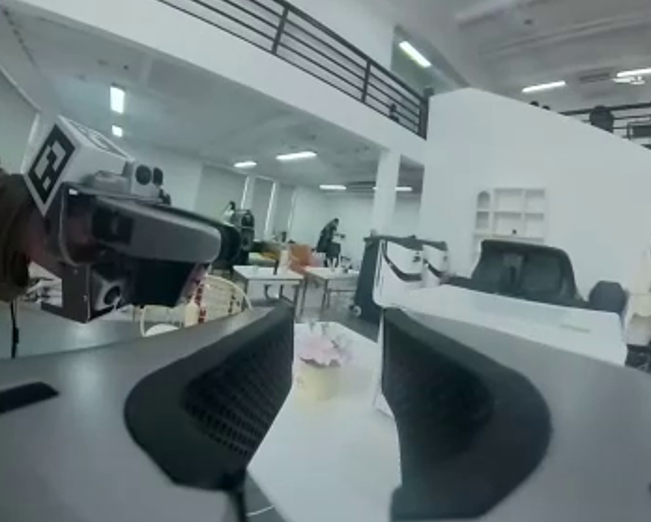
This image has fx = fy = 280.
the spot at (515, 352) compared to the spot at (317, 70), nearer: The spot at (515, 352)
the spot at (515, 352) distance from the spot at (317, 70): 3.40 m
depth of the spot at (281, 55): 2.47 m
depth order the spot at (315, 195) vs the spot at (535, 225) - farther: The spot at (315, 195)
the spot at (528, 10) z distance from camera: 2.96 m
viewer distance to the spot at (481, 180): 3.41 m
d(the spot at (315, 195), the spot at (281, 55)): 4.02 m
